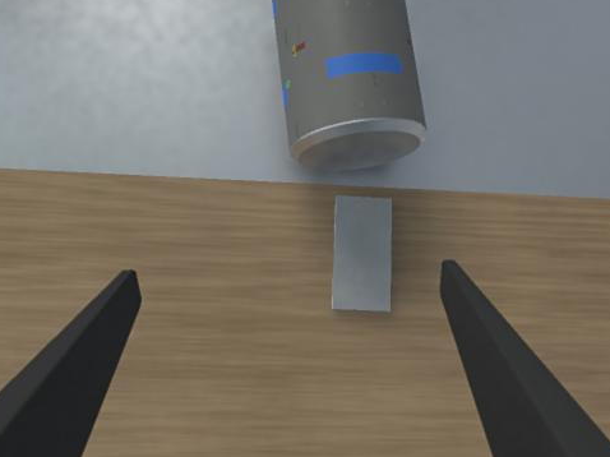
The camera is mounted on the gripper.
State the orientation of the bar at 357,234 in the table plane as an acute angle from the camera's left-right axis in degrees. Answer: 87°.
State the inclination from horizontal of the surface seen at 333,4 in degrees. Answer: 16°.
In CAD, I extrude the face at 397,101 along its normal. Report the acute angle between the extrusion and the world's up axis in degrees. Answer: 24°.
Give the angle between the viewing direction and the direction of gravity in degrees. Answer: 11°.
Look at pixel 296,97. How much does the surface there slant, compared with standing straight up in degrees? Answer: 29°.
